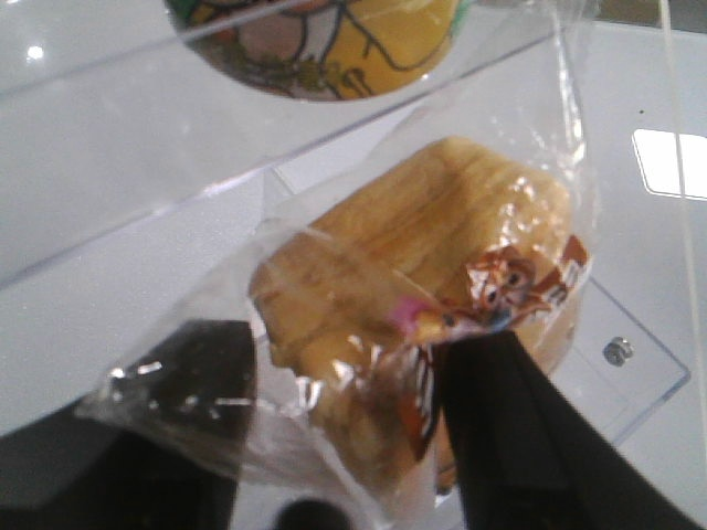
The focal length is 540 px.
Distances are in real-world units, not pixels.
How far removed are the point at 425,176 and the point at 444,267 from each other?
28 millimetres

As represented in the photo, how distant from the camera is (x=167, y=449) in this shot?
0.277 ft

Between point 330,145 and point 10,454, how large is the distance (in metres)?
0.315

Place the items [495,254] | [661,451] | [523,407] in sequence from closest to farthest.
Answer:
[523,407] → [495,254] → [661,451]

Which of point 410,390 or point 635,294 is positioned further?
point 635,294

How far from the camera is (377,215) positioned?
118mm

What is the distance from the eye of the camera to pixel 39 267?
0.297 m

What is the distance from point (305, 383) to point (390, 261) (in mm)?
31

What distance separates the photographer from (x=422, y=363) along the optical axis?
0.309 feet

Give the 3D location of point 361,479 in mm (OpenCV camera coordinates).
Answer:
(1, 43, 98)

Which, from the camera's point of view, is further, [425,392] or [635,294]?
[635,294]

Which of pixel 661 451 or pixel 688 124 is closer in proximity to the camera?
pixel 661 451

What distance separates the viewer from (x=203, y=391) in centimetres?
8.5

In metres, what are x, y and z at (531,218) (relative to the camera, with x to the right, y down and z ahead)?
(0.038, -0.005, 0.117)

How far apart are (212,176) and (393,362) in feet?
0.913

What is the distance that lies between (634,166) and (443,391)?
347 millimetres

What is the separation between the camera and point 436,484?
0.393 ft

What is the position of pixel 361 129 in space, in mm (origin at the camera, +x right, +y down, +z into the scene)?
(5, -78, 379)

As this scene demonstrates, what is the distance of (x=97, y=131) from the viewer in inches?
14.09

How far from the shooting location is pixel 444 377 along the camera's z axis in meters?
0.101

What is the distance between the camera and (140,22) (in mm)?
424

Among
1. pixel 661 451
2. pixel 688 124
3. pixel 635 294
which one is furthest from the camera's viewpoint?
pixel 688 124

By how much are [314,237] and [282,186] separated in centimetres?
23.8
